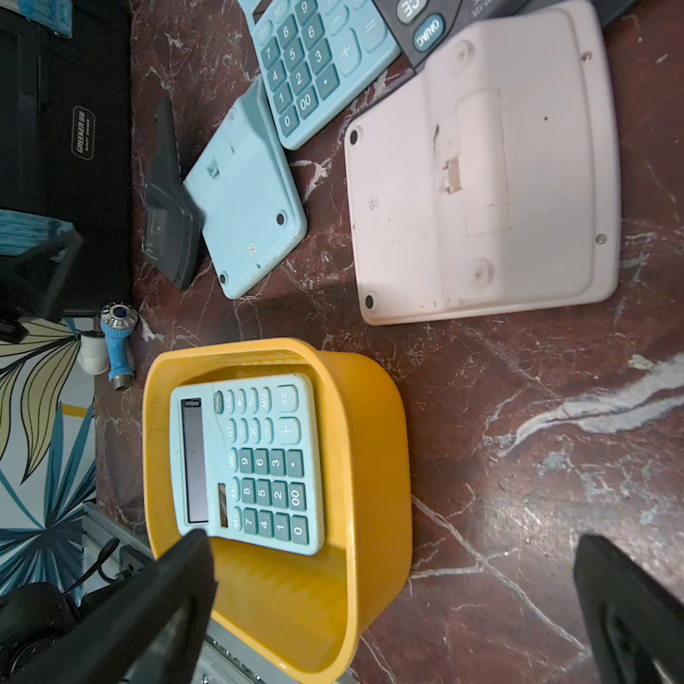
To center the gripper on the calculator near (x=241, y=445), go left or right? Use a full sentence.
Relative to the gripper, the calculator near (x=241, y=445) is on the left.
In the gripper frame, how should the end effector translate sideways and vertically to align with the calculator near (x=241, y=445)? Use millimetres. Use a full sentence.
In the gripper frame, pointing the fingers straight at the calculator near (x=241, y=445) calls for a shift of 119 millimetres to the left and 119 millimetres down.
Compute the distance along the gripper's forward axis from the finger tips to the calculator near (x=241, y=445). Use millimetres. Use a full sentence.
To be level with the calculator near (x=241, y=445), the gripper must still advance 171 millimetres.
